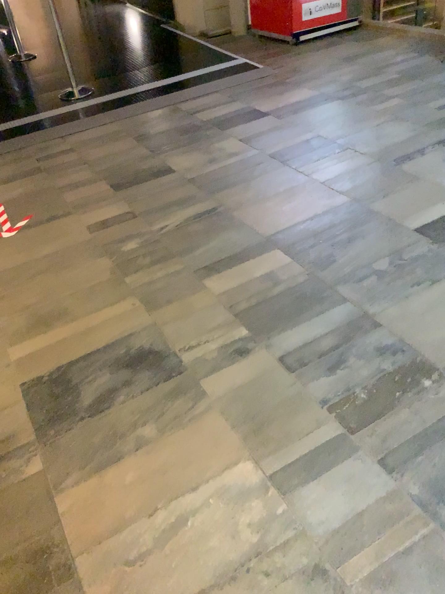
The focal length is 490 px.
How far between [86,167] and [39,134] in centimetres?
103

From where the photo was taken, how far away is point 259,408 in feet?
5.73

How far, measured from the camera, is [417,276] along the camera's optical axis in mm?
2211

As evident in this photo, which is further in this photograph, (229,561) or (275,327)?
(275,327)

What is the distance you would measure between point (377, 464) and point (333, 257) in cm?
113

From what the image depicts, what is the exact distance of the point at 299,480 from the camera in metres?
1.51

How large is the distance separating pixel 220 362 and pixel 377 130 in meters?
2.45

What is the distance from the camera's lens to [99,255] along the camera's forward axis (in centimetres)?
268

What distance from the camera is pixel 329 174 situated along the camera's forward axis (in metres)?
3.12

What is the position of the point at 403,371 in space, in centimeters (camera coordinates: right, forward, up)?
(66, 180, -29)

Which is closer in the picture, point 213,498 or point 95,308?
point 213,498

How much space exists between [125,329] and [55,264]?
746 mm

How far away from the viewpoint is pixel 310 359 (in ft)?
6.25

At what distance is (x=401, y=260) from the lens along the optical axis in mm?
2324

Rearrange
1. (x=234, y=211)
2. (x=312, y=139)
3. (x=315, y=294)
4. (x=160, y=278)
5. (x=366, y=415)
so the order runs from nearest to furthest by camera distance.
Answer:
(x=366, y=415), (x=315, y=294), (x=160, y=278), (x=234, y=211), (x=312, y=139)

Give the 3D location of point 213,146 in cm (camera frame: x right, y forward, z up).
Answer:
(-6, 371, 108)

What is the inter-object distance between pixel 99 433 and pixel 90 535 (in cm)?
36

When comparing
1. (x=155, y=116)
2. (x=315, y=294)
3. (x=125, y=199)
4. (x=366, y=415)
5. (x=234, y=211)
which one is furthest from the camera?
(x=155, y=116)

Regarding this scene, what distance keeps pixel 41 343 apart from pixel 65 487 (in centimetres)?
76

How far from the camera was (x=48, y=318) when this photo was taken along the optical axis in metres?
2.31

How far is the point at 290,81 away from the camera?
476 cm

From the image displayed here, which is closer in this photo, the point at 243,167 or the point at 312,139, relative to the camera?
the point at 243,167

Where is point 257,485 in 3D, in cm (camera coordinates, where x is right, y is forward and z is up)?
(11, 152, -60)
